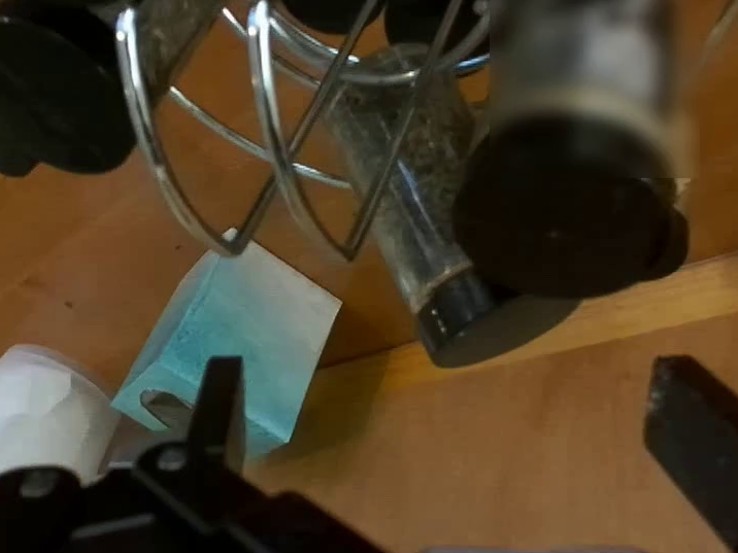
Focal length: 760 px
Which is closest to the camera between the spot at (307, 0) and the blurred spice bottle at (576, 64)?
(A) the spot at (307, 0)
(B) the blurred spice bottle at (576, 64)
(B)
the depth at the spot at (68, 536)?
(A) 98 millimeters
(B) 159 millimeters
(A)
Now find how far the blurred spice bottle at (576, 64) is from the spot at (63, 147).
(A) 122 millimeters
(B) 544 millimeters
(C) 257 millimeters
(A)
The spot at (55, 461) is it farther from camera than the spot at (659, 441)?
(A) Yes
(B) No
(A)
